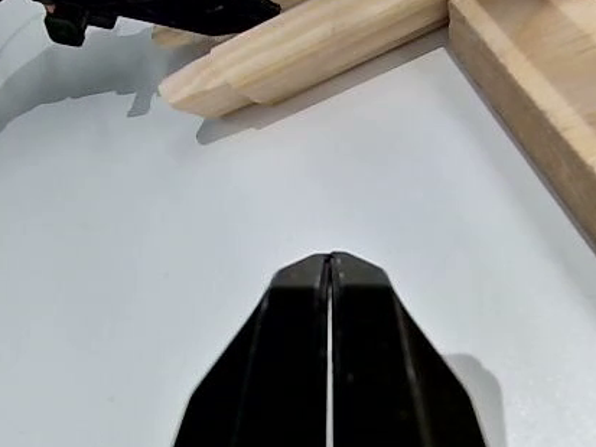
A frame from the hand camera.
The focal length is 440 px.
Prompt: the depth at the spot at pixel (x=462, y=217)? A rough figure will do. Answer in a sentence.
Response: I'd estimate 13 cm.

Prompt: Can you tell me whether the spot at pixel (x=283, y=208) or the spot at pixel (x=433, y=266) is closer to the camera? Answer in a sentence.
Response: The spot at pixel (x=433, y=266) is nearer.

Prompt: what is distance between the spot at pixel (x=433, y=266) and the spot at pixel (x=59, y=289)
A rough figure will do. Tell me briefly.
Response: About 15 cm, straight-line.

